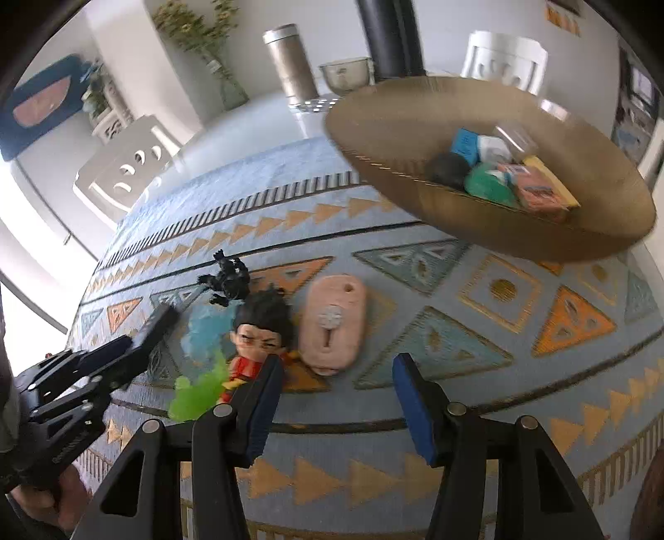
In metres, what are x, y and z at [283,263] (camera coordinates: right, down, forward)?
(-0.037, -0.023, 0.181)

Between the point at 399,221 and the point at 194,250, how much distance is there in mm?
189

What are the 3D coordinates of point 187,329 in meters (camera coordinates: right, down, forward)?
(-0.112, 0.026, 0.171)

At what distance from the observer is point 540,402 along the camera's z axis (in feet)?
0.30

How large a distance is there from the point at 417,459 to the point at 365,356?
0.06 metres

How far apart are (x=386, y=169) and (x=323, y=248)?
0.299 feet

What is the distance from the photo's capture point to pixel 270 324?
12.9cm

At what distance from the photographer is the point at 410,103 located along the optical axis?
0.20 m

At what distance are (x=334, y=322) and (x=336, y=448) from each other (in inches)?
2.57

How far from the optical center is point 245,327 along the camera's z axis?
0.12m

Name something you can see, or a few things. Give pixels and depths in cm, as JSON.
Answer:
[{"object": "wooden bowl", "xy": [415, 137], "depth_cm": 20.8}, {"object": "boy figurine", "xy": [259, 332], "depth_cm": 12.4}]

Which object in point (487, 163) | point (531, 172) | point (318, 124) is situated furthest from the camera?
point (318, 124)

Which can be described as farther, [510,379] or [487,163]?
[487,163]

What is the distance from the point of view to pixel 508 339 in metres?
0.12

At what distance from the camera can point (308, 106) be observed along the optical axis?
0.39m

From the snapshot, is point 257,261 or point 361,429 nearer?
point 361,429

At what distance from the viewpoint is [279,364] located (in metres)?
0.11

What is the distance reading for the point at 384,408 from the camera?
0.12 metres
